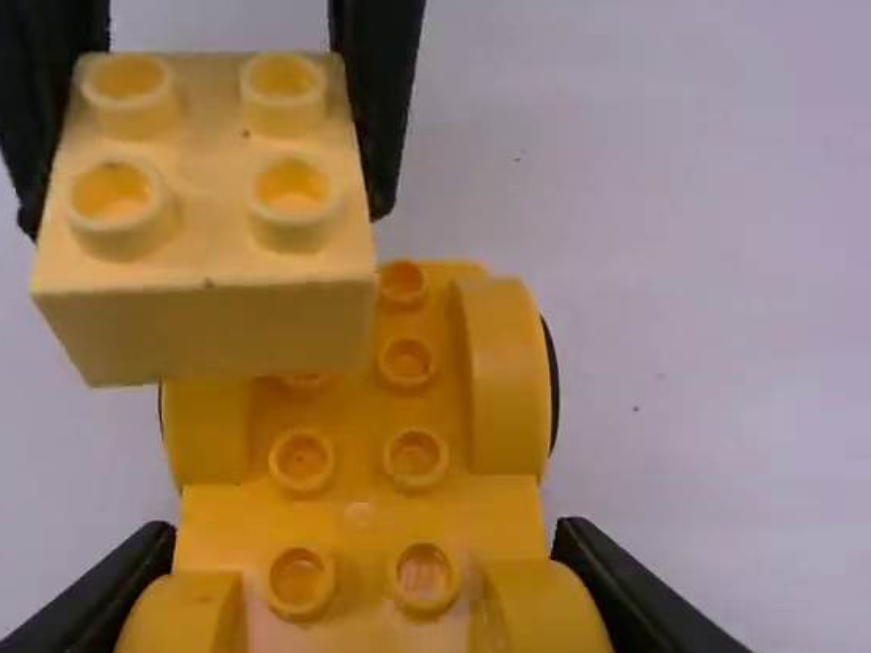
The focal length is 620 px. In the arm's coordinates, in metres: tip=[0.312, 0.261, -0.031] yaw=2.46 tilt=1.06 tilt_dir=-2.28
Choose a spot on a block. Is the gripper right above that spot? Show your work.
Block: at (206, 251)
Where the gripper would land: (375, 556)
Offset right in the image ~ -0.018 m
Offset up in the image ~ 0.014 m
Image right, in the arm's axes = (cos(yaw), sin(yaw)) = (cos(2.46), sin(2.46)) = (-0.777, 0.630)
Image up, in the arm's axes = (-sin(yaw), cos(yaw)) = (-0.630, -0.777)
Move = offset right * image right + offset up * image up = -0.018 * (-0.777, 0.630) + 0.014 * (-0.630, -0.777) = (0.005, -0.022) m
New position = tip + move = (0.312, 0.261) + (0.005, -0.022) = (0.317, 0.239) m
Length of the move = sqrt(0.005**2 + (-0.022)**2) = 0.023 m
Lined up (within 0.02 m)? 0.023 >= 0.02, so no
